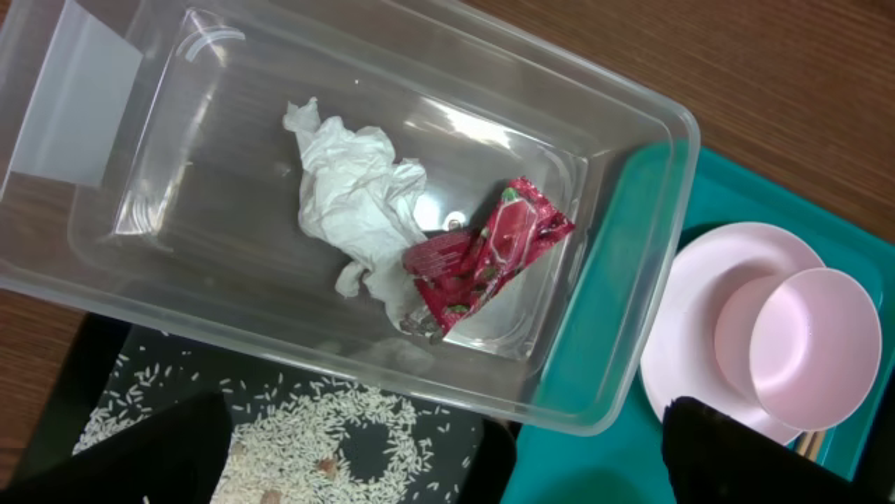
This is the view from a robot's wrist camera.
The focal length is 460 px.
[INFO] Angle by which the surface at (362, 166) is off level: 18 degrees
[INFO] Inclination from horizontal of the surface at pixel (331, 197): 10 degrees
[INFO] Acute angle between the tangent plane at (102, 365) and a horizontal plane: 60 degrees
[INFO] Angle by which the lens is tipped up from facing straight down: 11 degrees
